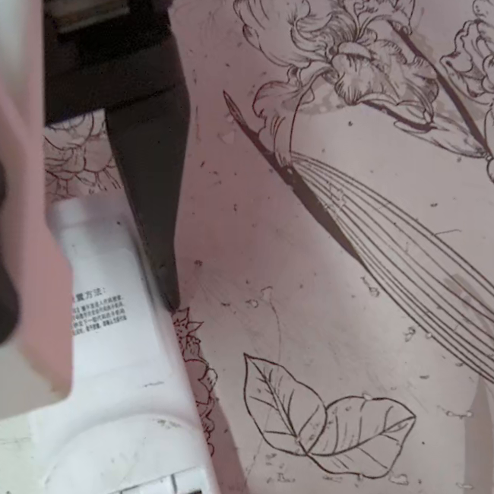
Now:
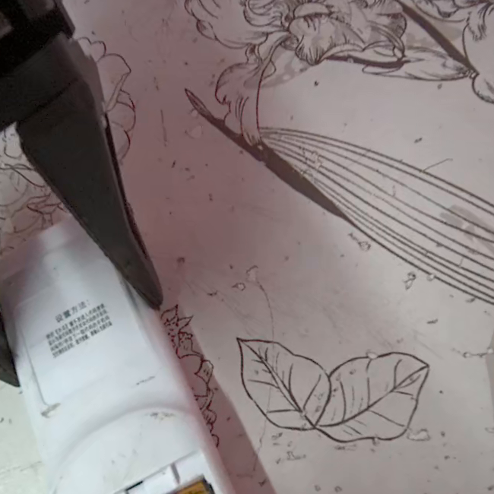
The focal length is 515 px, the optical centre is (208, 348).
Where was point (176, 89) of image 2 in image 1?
[214, 88]
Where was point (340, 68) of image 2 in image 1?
[374, 115]
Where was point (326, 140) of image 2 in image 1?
[352, 181]
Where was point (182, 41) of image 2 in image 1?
[226, 41]
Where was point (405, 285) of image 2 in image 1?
[405, 337]
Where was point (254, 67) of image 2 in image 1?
[294, 89]
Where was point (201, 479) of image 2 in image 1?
[199, 493]
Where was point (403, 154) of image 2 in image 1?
[419, 214]
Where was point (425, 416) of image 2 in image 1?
[406, 463]
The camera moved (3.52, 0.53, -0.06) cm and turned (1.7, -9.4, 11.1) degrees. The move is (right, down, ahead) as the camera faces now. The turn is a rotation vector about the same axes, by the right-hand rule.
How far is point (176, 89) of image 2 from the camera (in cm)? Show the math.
Same point in image 1: (214, 88)
Lens distortion: small, but non-square pixels can throw off triangulation
Depth: about 23.7 cm
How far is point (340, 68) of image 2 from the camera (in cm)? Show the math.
Same point in image 1: (374, 115)
Lens distortion: small, but non-square pixels can throw off triangulation
Depth: about 22.2 cm
